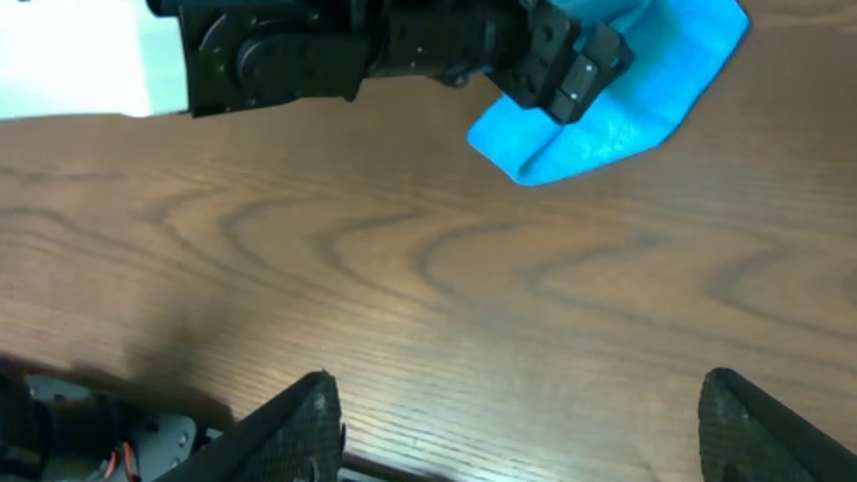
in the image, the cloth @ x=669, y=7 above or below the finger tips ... above
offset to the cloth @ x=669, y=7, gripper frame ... right: 128 mm, up: 26 mm and forward: 424 mm
